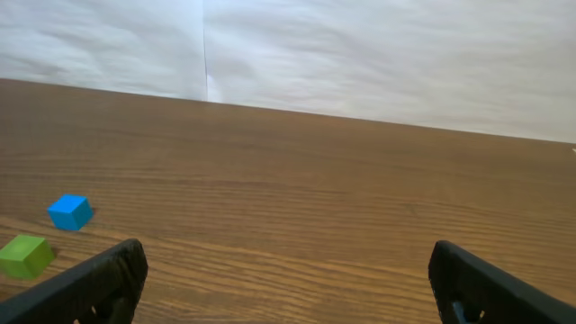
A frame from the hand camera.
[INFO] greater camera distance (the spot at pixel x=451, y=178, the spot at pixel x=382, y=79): spot at pixel x=382, y=79
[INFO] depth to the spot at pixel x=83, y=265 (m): 0.079
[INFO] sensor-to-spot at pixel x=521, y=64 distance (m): 0.543
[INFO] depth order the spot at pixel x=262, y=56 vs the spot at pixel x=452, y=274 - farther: spot at pixel x=262, y=56
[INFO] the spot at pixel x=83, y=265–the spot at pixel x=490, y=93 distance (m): 0.698
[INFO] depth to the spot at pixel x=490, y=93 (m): 0.577
